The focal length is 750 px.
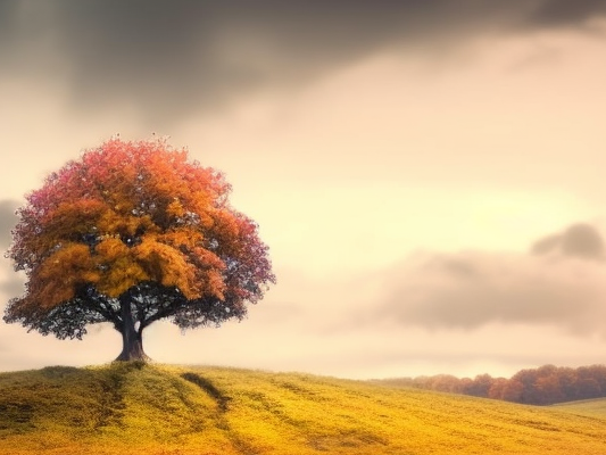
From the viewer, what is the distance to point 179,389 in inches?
1730

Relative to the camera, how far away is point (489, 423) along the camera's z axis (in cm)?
4910

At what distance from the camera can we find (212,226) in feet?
158

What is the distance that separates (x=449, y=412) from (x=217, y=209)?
1960cm

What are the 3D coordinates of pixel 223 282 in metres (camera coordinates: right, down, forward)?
(-5.19, 3.54, 46.78)

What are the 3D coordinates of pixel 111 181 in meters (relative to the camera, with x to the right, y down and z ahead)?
(-12.45, -2.95, 47.07)

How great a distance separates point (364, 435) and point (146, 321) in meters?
17.8

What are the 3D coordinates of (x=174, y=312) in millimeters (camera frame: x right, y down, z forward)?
(-9009, 5940, 50813)

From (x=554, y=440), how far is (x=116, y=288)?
1030 inches

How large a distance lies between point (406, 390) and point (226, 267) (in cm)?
1943

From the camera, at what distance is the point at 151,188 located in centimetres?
4715

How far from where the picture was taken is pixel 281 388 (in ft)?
161

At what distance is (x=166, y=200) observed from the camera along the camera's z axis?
47.3m

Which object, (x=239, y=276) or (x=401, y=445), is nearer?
(x=401, y=445)

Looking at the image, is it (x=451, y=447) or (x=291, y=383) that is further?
(x=291, y=383)

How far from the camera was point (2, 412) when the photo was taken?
124ft

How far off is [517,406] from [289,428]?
2808 cm

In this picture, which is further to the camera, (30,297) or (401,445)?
(30,297)

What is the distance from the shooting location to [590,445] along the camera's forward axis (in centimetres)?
4567

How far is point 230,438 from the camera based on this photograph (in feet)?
120

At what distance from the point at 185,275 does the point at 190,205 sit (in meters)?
6.11
